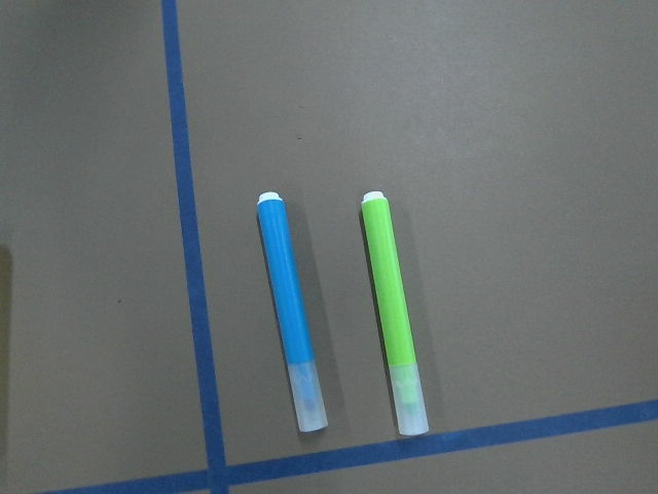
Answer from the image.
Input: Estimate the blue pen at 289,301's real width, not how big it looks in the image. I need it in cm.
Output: 1.5 centimeters
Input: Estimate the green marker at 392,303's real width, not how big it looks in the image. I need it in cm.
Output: 1.5 centimeters
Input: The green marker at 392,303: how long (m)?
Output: 0.133 meters
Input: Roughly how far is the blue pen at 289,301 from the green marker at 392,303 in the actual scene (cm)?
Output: 5.6 centimeters
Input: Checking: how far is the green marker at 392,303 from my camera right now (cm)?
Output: 25.9 centimeters
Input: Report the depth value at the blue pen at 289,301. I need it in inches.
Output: 10.3 inches
